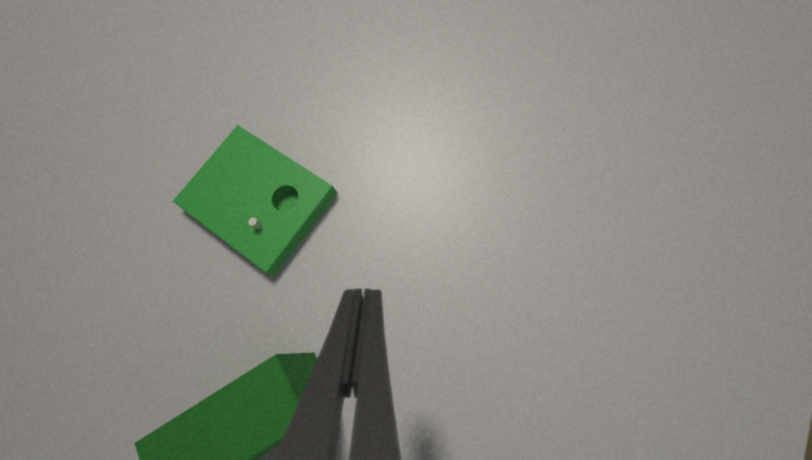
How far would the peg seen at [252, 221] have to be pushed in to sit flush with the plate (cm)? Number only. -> 0.7
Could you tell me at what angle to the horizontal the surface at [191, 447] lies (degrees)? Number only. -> 0
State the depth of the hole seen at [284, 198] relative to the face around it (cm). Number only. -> 0.9
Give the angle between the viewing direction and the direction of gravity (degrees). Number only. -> 18
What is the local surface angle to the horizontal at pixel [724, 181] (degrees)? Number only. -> 0
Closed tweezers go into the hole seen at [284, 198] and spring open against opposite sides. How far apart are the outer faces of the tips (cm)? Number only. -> 1.6
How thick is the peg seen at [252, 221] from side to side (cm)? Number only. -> 0.5
